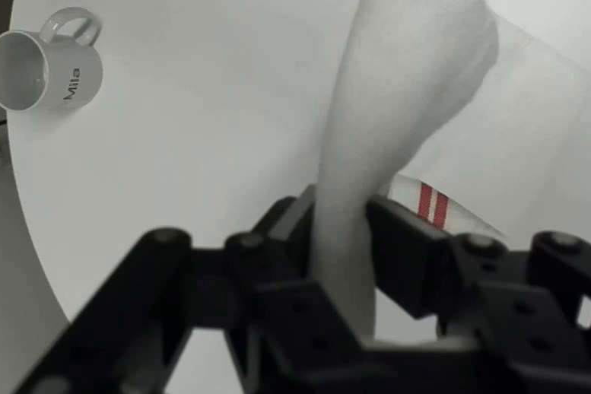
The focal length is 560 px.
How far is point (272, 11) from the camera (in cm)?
56.2
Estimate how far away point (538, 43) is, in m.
0.475
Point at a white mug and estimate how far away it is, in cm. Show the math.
Location: (68, 69)
Endpoints: (41, 27), (46, 110)
Size in the image = √((46 − 41)² + (110 − 27)²) = 83 px
Actual size ≈ 8.7 cm
Depth = focal length × actual size / size in the image = 560 × 8.7 / 83 = 58.7 cm
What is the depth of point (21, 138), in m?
0.712
